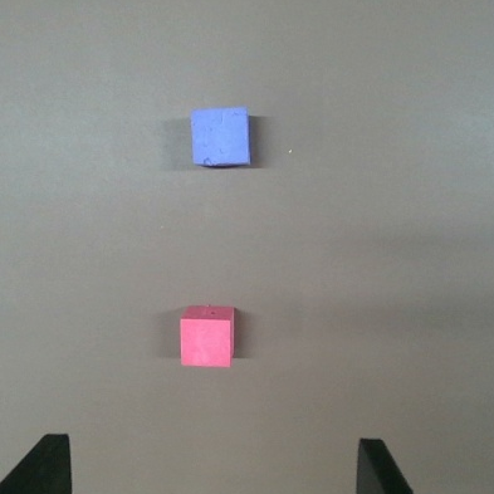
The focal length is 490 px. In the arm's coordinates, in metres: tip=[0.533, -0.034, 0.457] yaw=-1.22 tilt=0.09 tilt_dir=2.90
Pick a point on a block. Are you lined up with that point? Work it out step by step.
Block: at (206, 326)
Where the gripper would land: (255, 271)
Gap right in the picture ≈ -0.057 m
Gap up in the picture ≈ -0.057 m
Picture right, in the arm's axes = (cos(yaw), sin(yaw)) = (cos(-1.22), sin(-1.22)) = (0.344, -0.939)
Picture up, in the arm's axes = (-sin(yaw), cos(yaw)) = (0.939, 0.344)
Move = gap right × picture right + gap up × picture up = -0.057 × (0.344, -0.939) + (-0.057) × (0.939, 0.344) = (-0.073, 0.034) m
New position = tip + move = (0.533, -0.034) + (-0.073, 0.034) = (0.460, 0.000) m
Length of the move = √((-0.073)² + 0.034²) = 0.081 m
Lined up (within 0.02 m)? 0.081 ≥ 0.02, so no
